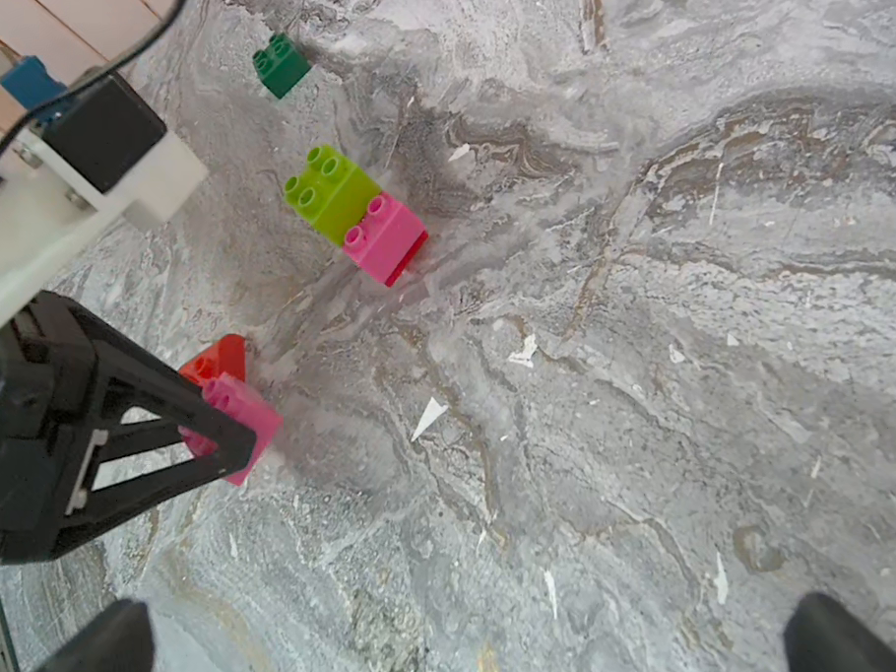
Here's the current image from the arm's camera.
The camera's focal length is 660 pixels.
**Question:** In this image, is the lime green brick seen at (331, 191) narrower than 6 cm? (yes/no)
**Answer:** yes

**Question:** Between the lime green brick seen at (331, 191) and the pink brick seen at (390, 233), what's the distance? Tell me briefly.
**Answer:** Looks like 3.1 cm.

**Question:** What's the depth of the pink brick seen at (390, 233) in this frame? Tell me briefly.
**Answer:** Estimated at 29.8 cm.

